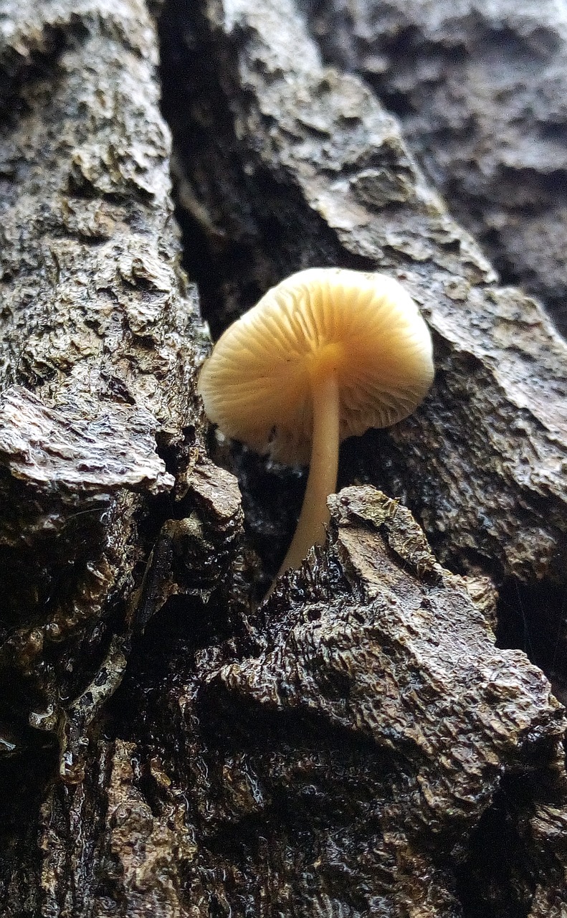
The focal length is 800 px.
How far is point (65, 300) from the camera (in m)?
0.05
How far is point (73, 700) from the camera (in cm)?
4.1
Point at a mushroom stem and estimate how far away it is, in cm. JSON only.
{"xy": [318, 470], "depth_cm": 5.4}
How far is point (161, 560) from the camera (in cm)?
4.4
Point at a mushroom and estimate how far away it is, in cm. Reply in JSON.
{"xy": [320, 376], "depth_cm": 5.6}
